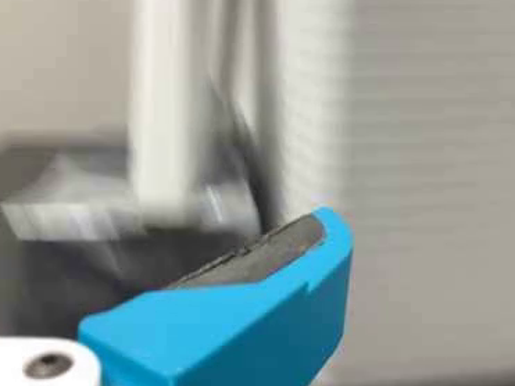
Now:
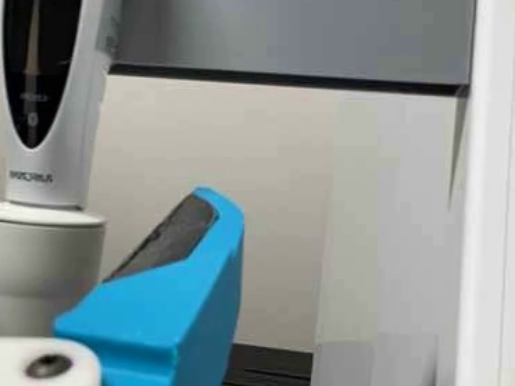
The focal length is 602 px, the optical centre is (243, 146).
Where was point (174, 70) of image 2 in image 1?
out of view
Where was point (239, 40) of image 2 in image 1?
out of view
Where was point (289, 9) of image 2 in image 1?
out of view
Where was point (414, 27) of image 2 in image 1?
out of view
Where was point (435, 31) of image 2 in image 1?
out of view
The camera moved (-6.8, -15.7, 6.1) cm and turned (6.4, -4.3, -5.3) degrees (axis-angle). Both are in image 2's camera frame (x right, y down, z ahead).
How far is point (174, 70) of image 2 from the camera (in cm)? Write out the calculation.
In image 1: out of view, so can't triangulate
Estimated depth ≈ 20.1 cm
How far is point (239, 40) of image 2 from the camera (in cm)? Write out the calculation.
In image 1: out of view, so can't triangulate
Estimated depth ≈ 19.5 cm
